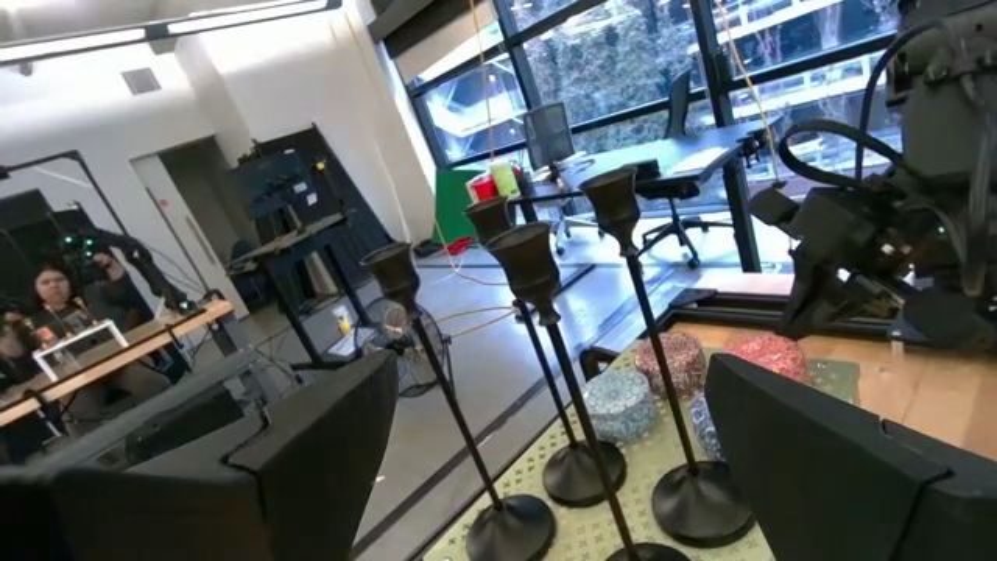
Question: Report the depth value at the speckled mauve puck near x=683, y=349. Write numbers in words.
Answer: forty-six centimetres

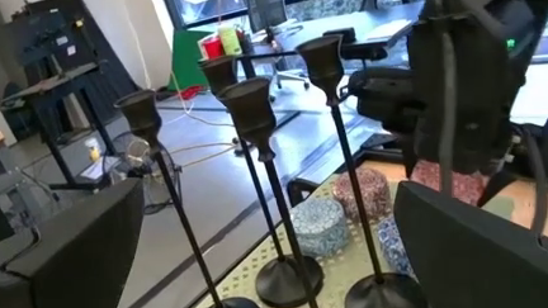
Question: Report the depth value at the speckled mauve puck near x=373, y=183. Write numbers in words.
Answer: forty-six centimetres

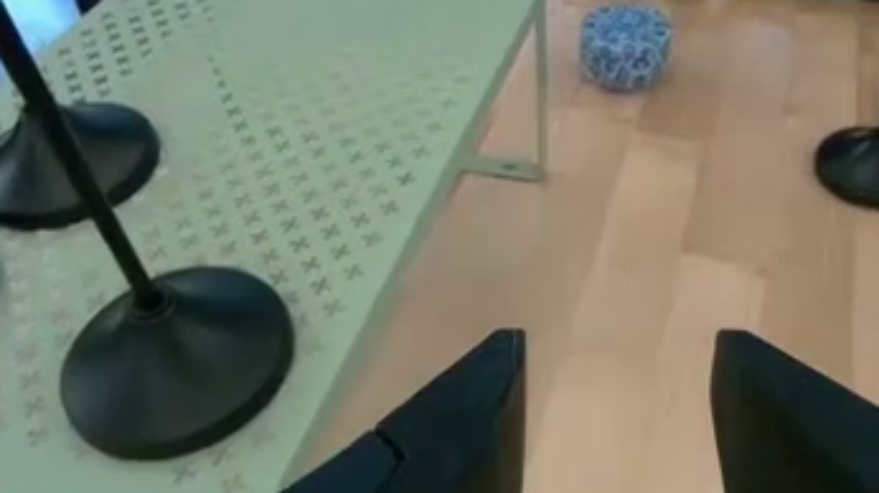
Question: Report the depth value at the black candle stick holder near x=174, y=369. Write numbers in words.
Answer: twenty-four centimetres

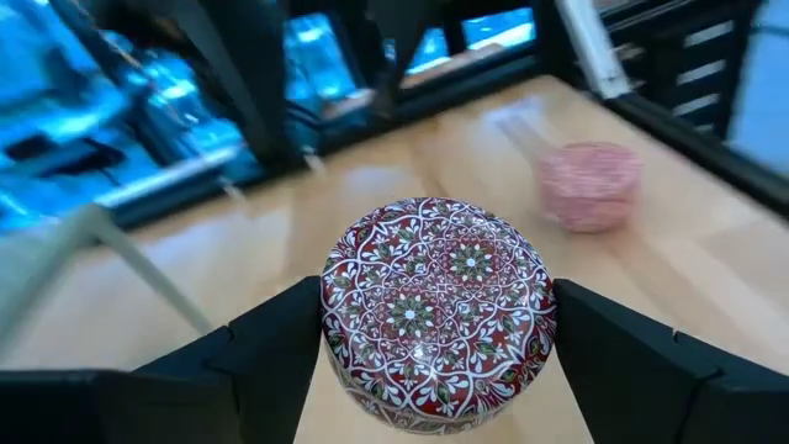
Question: Report the depth value at the round red-and-white patterned tin near x=439, y=306. Write numbers in words.
Answer: ten centimetres

